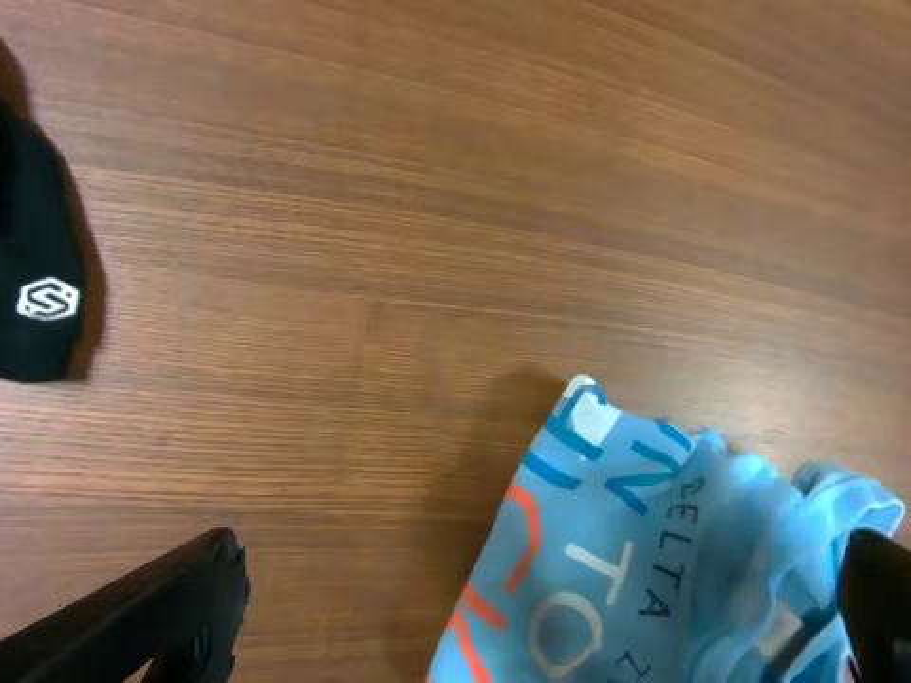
The gripper's remaining advance to be level with the black garment seen at [12, 276] is 15 cm.
Relative to the jaws, the side-to-side position of the small white logo is 19 cm to the left.
The side-to-side move that centers the gripper on the black garment seen at [12, 276] is 20 cm to the left.
